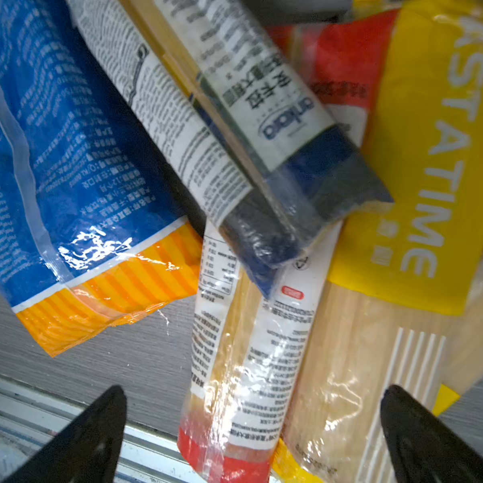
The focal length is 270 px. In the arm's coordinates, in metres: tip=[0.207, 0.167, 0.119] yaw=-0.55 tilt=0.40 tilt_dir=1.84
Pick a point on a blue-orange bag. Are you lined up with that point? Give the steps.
Blue-orange bag: pixel (33, 146)
Where the gripper would land: (285, 318)
Gap right in the picture ≈ -0.164 m
Gap up in the picture ≈ 0.092 m
Picture right, in the arm's axes = (cos(yaw), sin(yaw)) = (cos(-0.55), sin(-0.55)) = (0.853, -0.523)
Picture up, in the arm's axes = (-sin(yaw), cos(yaw)) = (0.523, 0.853)
Move = gap right × picture right + gap up × picture up = -0.164 × (0.853, -0.523) + 0.092 × (0.523, 0.853) = (-0.092, 0.164) m
Goal = tip + move = (0.207, 0.167) + (-0.092, 0.164) = (0.115, 0.331) m
Distance to move = √((-0.092)² + 0.164²) = 0.188 m
Lined up (within 0.02 m)? 0.188 ≥ 0.02, so no
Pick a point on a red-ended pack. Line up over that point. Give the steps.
Red-ended pack: pixel (242, 355)
Where the gripper would land: (285, 318)
Gap right in the picture ≈ -0.025 m
Gap up in the picture ≈ -0.025 m
Picture right, in the arm's axes = (cos(yaw), sin(yaw)) = (cos(-0.55), sin(-0.55)) = (0.853, -0.523)
Picture up, in the arm's axes = (-sin(yaw), cos(yaw)) = (0.523, 0.853)
Move = gap right × picture right + gap up × picture up = -0.025 × (0.853, -0.523) + (-0.025) × (0.523, 0.853) = (-0.034, -0.008) m
Goal = tip + move = (0.207, 0.167) + (-0.034, -0.008) = (0.173, 0.159) m
Distance to move = √((-0.034)² + (-0.008)²) = 0.035 m
Lined up to begin with (within 0.02 m)? 0.035 ≥ 0.02, so no
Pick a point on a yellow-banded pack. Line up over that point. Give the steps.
Yellow-banded pack: pixel (430, 167)
Where the gripper would land: (285, 318)
Gap right in the picture ≈ 0.066 m
Gap up in the picture ≈ 0.076 m
Picture right, in the arm's axes = (cos(yaw), sin(yaw)) = (cos(-0.55), sin(-0.55)) = (0.853, -0.523)
Picture up, in the arm's axes = (-sin(yaw), cos(yaw)) = (0.523, 0.853)
Move = gap right × picture right + gap up × picture up = 0.066 × (0.853, -0.523) + 0.076 × (0.523, 0.853) = (0.096, 0.030) m
Goal = tip + move = (0.207, 0.167) + (0.096, 0.030) = (0.303, 0.197) m
Distance to move = √(0.096² + 0.030²) = 0.101 m
Lined up to begin with (within 0.02 m)? 0.101 ≥ 0.02, so no
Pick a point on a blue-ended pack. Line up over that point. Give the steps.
Blue-ended pack: pixel (263, 138)
Where the gripper would land: (285, 318)
Gap right in the picture ≈ -0.009 m
Gap up in the picture ≈ 0.087 m
Picture right, in the arm's axes = (cos(yaw), sin(yaw)) = (cos(-0.55), sin(-0.55)) = (0.853, -0.523)
Picture up, in the arm's axes = (-sin(yaw), cos(yaw)) = (0.523, 0.853)
Move = gap right × picture right + gap up × picture up = -0.009 × (0.853, -0.523) + 0.087 × (0.523, 0.853) = (0.038, 0.079) m
Goal = tip + move = (0.207, 0.167) + (0.038, 0.079) = (0.245, 0.246) m
Distance to move = √(0.038² + 0.079²) = 0.088 m
Lined up to begin with (within 0.02 m)? 0.088 ≥ 0.02, so no
